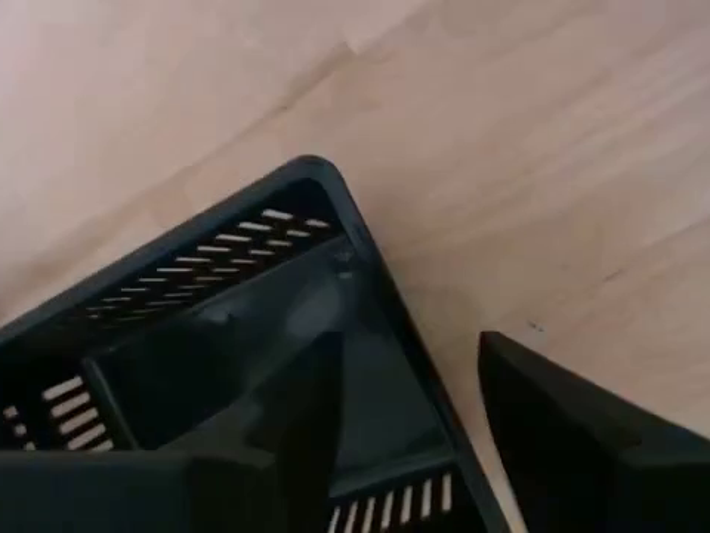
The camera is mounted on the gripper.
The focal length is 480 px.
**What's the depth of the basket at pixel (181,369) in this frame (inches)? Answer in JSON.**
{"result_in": 7.3}

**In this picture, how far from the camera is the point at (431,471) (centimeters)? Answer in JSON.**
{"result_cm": 16.5}

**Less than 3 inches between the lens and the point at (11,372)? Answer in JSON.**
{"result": false}

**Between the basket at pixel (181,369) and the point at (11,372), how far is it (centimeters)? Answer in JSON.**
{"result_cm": 5.4}

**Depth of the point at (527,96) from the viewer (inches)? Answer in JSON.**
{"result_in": 5.6}

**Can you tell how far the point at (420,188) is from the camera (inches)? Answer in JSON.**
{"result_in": 6.0}

